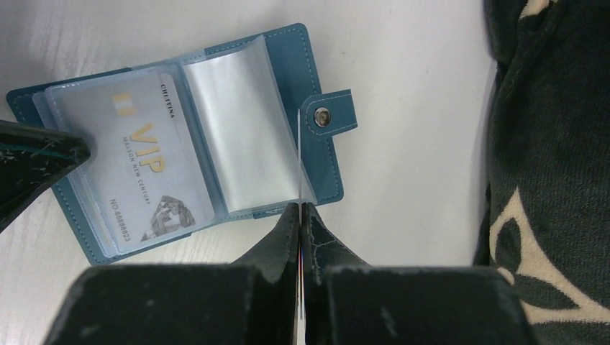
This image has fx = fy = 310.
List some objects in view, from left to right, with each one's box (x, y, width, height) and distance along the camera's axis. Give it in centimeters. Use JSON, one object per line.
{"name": "blue card holder", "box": [6, 24, 351, 240], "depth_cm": 16.6}
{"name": "black patterned cloth", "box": [475, 0, 135, 344], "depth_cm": 23.8}

